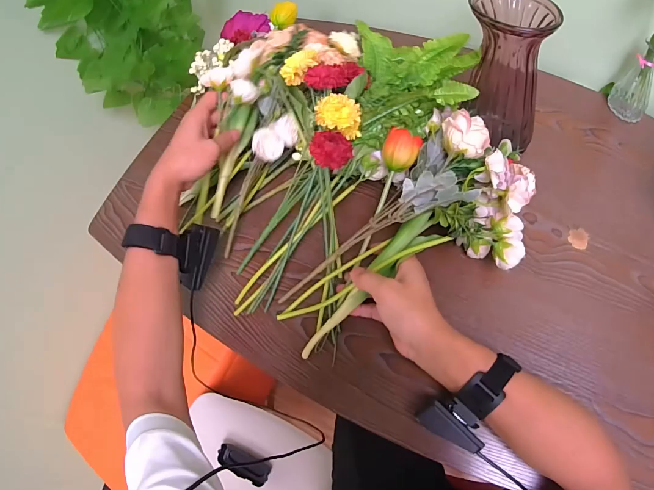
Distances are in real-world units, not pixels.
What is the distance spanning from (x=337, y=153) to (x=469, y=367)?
0.232m

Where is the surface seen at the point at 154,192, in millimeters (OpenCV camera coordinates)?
(-178, -51, 354)

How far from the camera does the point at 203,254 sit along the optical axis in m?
0.389

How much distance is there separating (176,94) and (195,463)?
675 mm

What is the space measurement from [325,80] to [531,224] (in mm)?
288

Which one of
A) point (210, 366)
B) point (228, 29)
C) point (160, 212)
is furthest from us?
point (210, 366)

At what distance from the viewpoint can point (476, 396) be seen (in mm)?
287

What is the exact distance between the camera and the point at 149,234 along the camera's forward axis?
1.137 ft

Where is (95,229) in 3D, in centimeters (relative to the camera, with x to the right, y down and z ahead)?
(-40.9, -2.3, 56.8)

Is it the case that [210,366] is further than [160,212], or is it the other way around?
[210,366]

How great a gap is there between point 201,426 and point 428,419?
0.526m

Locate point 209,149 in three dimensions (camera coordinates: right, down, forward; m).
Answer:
(-0.130, -0.102, 0.387)

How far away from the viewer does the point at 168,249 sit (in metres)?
0.355

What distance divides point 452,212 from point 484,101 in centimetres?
13.9

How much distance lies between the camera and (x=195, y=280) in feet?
1.274

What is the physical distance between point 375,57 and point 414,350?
31.6cm

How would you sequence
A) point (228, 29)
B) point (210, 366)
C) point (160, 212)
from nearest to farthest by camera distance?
1. point (160, 212)
2. point (228, 29)
3. point (210, 366)

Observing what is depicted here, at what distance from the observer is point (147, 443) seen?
9.52 inches

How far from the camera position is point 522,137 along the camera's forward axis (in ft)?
1.298

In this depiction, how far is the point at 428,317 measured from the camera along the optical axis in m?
0.316

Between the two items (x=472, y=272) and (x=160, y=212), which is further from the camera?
(x=472, y=272)

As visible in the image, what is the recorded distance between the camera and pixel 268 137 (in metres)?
0.388
